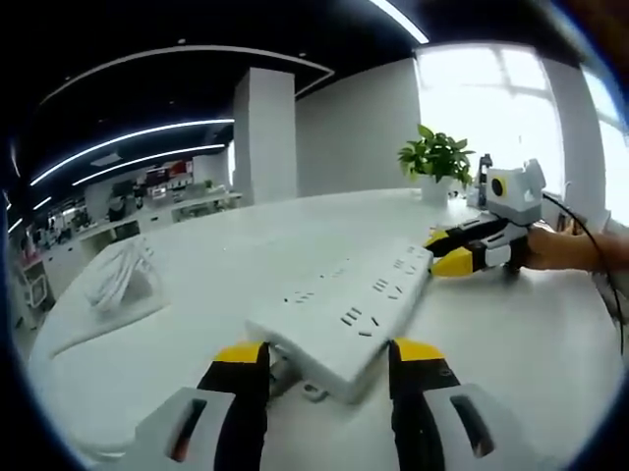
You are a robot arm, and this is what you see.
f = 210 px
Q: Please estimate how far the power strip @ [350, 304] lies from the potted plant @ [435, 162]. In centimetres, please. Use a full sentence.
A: distance from the power strip @ [350, 304] to the potted plant @ [435, 162] is roughly 86.0 cm
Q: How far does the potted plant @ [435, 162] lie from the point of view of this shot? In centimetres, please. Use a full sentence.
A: The scene depth at the potted plant @ [435, 162] is 73.7 cm.
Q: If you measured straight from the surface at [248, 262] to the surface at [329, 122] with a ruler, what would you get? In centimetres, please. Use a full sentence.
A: The distance of the surface at [248, 262] from the surface at [329, 122] is about 328.1 cm.
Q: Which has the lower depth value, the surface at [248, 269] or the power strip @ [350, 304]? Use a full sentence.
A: In the depth comparison of the surface at [248, 269] and the power strip @ [350, 304], the closer one is the power strip @ [350, 304].
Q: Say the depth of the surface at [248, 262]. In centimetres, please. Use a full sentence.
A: In this image, the depth of the surface at [248, 262] is roughly 29.8 cm.
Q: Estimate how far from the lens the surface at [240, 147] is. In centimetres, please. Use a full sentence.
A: From where the picture was taken, the surface at [240, 147] is about 245.6 cm away.
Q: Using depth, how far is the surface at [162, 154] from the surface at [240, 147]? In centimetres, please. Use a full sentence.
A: As the crow flies, the surface at [162, 154] to the surface at [240, 147] is 290.7 cm.
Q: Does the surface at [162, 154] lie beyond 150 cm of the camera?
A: Yes
